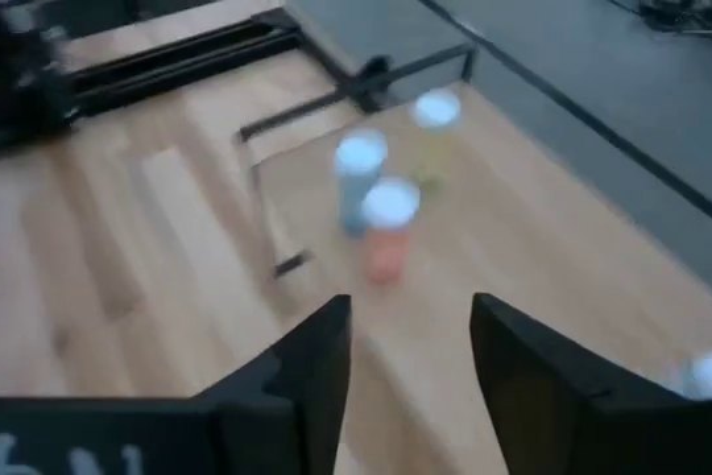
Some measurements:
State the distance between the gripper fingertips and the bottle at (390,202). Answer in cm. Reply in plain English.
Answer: The straight-line distance between the gripper tips and the bottle at (390,202) is 11.4 cm.
